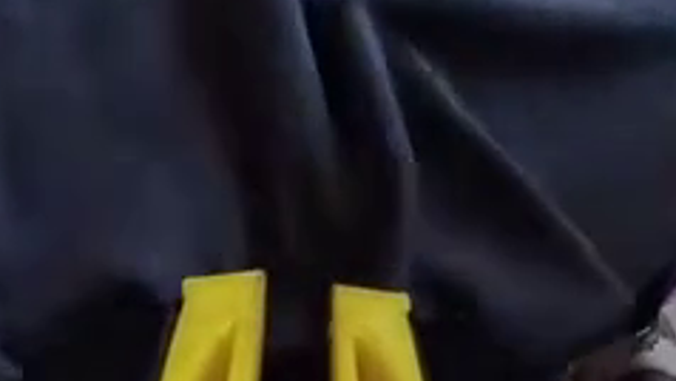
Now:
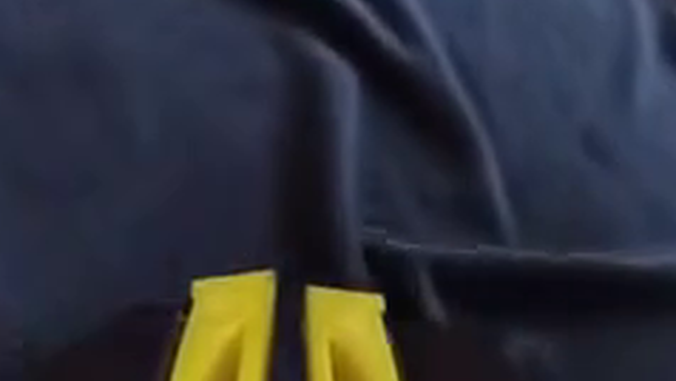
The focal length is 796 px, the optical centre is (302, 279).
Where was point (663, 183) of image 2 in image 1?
out of view
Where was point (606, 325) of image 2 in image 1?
[594, 103]
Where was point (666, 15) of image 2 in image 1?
out of view
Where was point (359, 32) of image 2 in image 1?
out of view
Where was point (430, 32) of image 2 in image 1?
out of view
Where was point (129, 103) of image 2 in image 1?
out of view
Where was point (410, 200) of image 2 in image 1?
out of view
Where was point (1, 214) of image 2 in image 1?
out of view
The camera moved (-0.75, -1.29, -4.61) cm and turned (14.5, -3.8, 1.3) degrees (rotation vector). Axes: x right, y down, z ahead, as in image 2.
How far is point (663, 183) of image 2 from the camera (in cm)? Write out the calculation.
Match in image 1: out of view, so can't triangulate
Depth by eye ≈ 28.4 cm
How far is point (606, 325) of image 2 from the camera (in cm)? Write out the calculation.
Match in image 1: (594, 103)
Lens distortion: too large to triangulate
Depth by eye ≈ 25.6 cm
